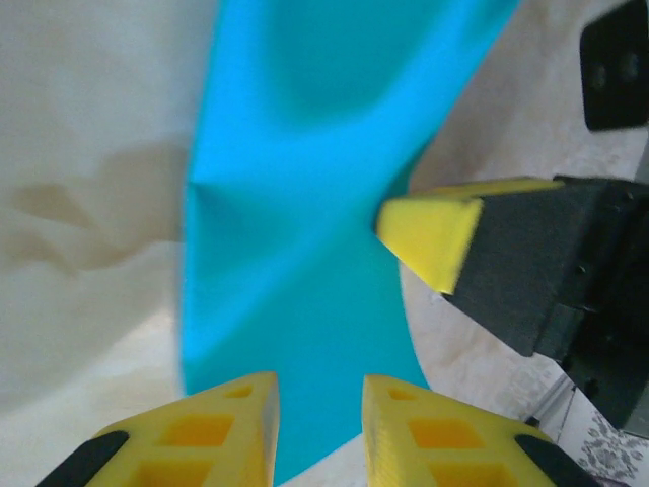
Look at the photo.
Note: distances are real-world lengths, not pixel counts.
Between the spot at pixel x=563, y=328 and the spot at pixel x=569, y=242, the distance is 0.03 metres.
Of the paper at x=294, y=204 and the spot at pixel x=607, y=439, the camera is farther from the spot at pixel x=607, y=439.
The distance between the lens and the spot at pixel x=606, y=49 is 0.15 metres.
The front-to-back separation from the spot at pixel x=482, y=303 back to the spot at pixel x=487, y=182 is 0.04 metres.
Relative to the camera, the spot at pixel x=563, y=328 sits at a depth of 0.13 metres.
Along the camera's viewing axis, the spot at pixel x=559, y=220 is 0.12 metres out.
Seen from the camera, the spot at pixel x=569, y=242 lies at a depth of 0.12 metres.
